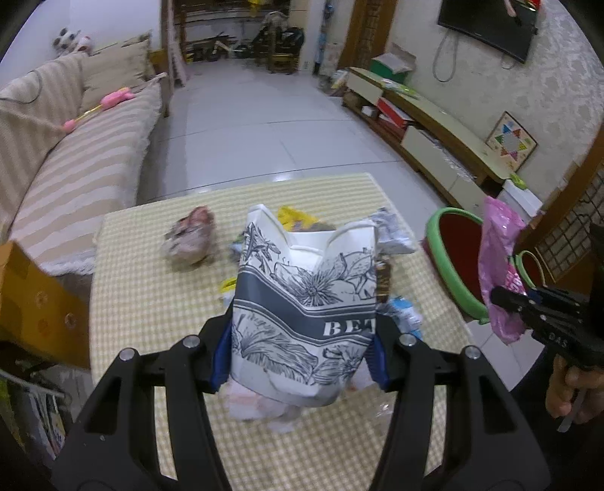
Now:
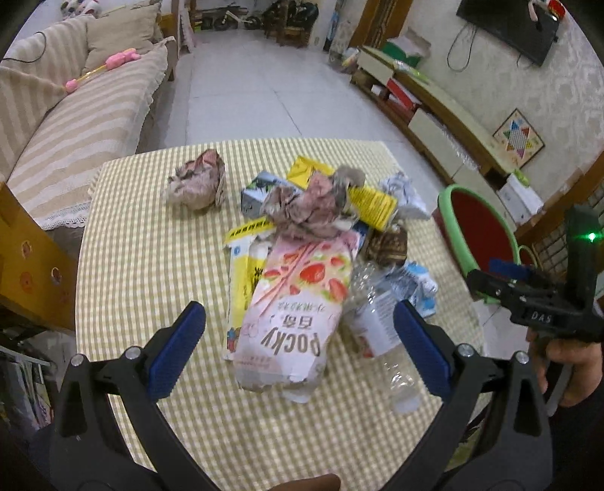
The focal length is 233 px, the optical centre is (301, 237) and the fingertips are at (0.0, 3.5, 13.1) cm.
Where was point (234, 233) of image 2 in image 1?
[228, 284]
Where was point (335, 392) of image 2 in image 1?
[326, 420]
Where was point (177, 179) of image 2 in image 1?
[173, 236]
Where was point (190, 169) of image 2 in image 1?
[183, 227]
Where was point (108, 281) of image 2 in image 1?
[118, 328]
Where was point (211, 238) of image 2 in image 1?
[207, 289]
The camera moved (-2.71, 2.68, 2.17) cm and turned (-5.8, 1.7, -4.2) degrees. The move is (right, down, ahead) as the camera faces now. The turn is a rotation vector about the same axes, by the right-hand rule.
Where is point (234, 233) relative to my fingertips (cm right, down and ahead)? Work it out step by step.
In image 1: (228, 284)
Lens distortion: too large to triangulate
Estimated depth ~ 24.3 cm
Right of the camera ~ -7.2 cm
Down from the camera ~ -0.5 cm
Offset = (right, down, depth) - fingertips = (-7.2, -0.5, 24.3) - (0.0, 3.5, 13.1) = (-7.2, -4.0, 11.2) cm
Between the fingers? no
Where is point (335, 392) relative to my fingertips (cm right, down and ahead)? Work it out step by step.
In image 1: (326, 420)
Lens distortion: too large to triangulate
Estimated depth ~ 19.4 cm
Right of the camera ~ 3.4 cm
Down from the camera ~ 15.5 cm
Offset = (right, down, depth) - fingertips = (3.4, 15.5, 19.4) - (0.0, 3.5, 13.1) = (3.4, 12.0, 6.3) cm
Between the fingers? no
